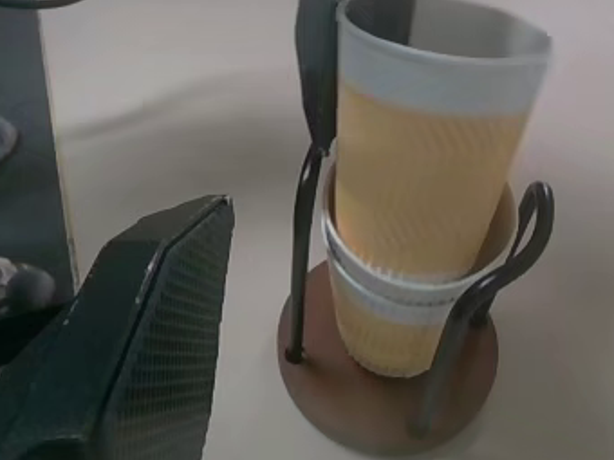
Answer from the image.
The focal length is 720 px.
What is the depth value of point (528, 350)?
35 cm
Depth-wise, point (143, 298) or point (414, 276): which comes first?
point (143, 298)
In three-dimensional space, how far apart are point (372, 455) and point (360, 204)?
13 cm
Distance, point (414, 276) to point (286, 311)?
11 cm
